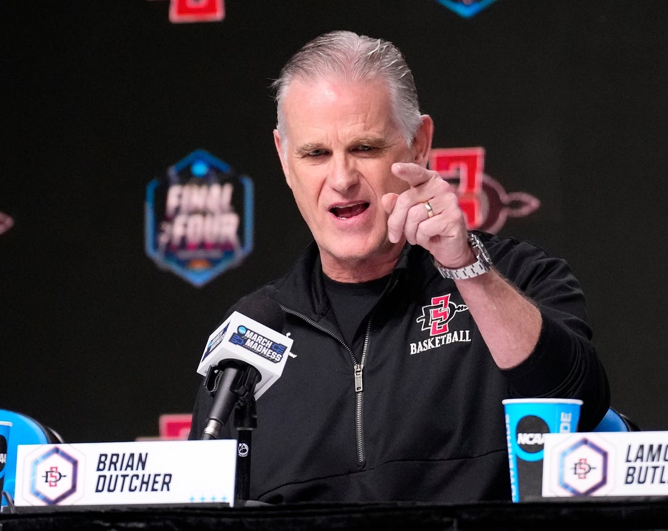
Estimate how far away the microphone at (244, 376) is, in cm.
495.4
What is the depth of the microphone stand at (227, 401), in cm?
493.0
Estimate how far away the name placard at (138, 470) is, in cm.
480.2
